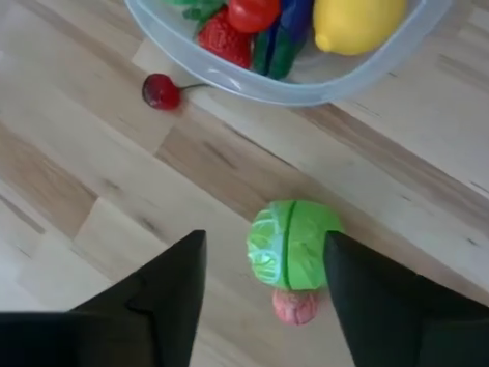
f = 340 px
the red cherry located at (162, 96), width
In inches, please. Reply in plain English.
The width across the red cherry located at (162, 96) works out to 0.9 in.
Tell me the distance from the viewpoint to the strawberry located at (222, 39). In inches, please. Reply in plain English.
In this image, the depth of the strawberry located at (222, 39) is roughly 6.9 in.
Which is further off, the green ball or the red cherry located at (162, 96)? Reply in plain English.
Out of the green ball and the red cherry located at (162, 96), the one further from the camera is the red cherry.
